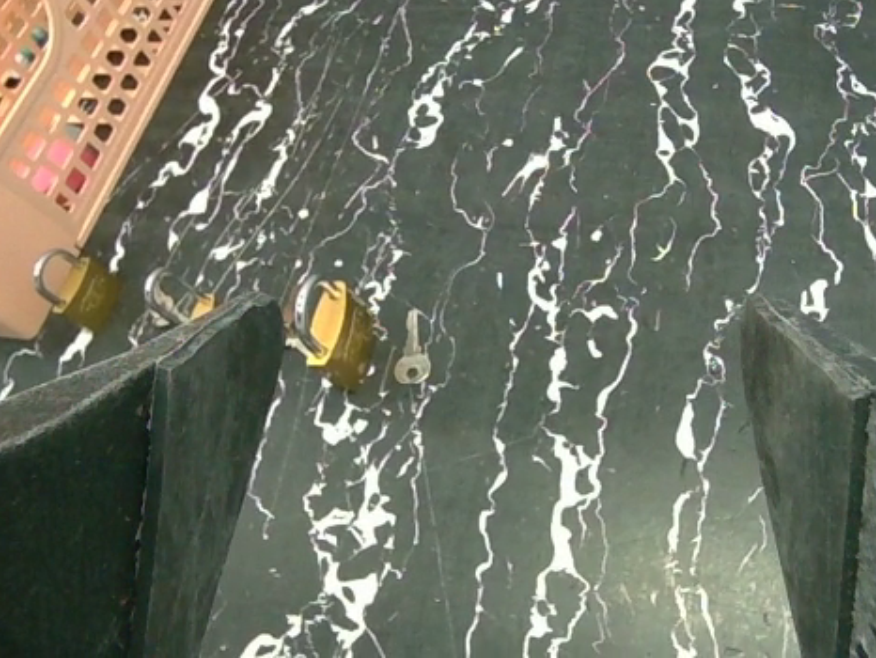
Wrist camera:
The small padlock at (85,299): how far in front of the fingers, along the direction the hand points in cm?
19.4 cm
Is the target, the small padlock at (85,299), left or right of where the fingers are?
Left
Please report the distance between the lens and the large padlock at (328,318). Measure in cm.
42.2 cm
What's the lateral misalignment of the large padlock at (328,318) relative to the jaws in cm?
10.4 cm left
